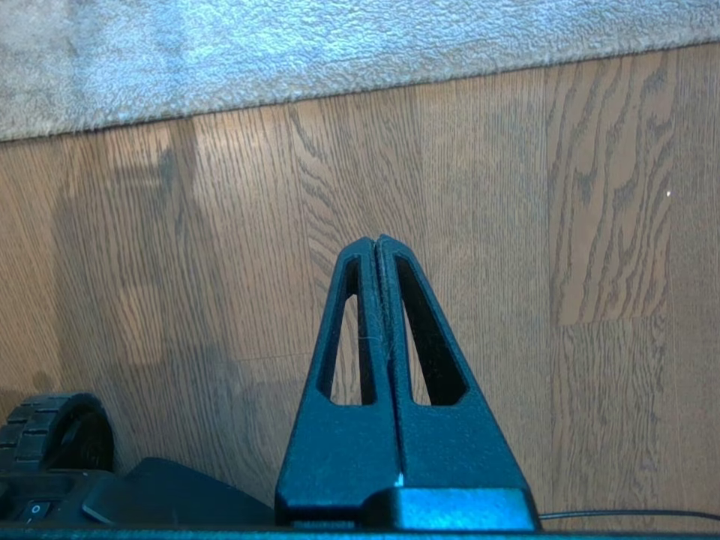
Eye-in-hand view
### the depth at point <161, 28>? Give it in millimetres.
451 mm

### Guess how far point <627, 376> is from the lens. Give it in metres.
0.554 m

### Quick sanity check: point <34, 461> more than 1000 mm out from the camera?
nope

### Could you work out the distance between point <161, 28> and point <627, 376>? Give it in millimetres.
608 mm

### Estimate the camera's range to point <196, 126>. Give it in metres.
0.482 m

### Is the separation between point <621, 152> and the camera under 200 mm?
nope

